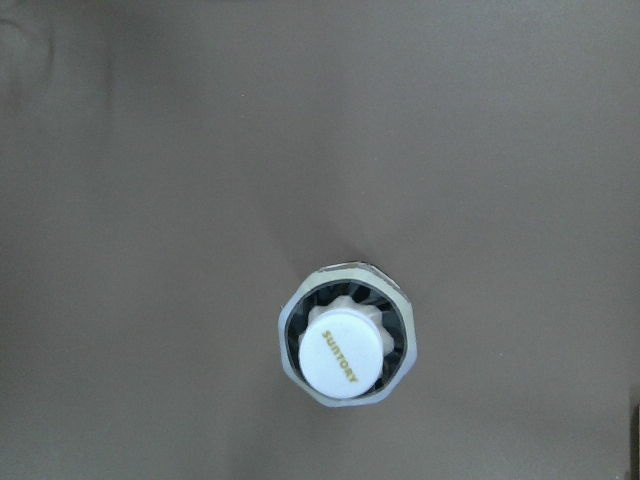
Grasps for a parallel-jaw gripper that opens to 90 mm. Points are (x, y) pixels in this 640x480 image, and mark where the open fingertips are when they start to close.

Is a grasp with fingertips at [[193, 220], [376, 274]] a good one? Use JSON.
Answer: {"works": false, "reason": "slips"}

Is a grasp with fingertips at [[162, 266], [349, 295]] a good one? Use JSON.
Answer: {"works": false, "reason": "finger_hits_object"}

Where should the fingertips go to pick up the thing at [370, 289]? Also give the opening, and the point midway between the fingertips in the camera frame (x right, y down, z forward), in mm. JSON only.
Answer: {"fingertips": [[344, 243], [356, 452]], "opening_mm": 89, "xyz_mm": [12, 47, 199]}

